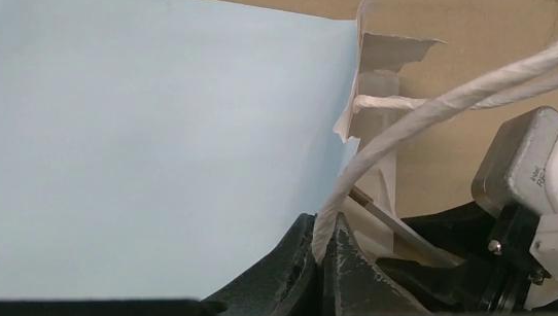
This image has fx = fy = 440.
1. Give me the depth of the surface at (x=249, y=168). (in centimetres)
31.5 cm
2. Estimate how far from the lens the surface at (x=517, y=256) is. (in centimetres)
15.7 cm
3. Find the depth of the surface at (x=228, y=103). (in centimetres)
32.5 cm
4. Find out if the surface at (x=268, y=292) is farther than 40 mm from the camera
Yes
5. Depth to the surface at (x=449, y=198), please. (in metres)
0.318 m
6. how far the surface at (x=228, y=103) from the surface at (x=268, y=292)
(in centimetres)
25.4 cm
